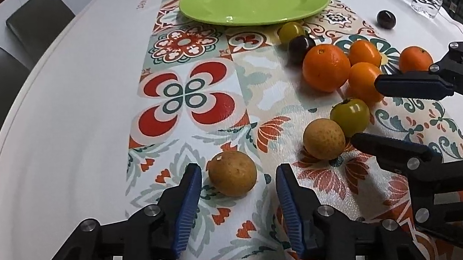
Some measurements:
How wide does the brown fruit located at column 233, row 172 measure, in cm?
Around 2.7 cm.

how far away is the brown fruit located at column 233, row 172 from the camera in this shot
Measure in cm.
Around 11.8 cm.

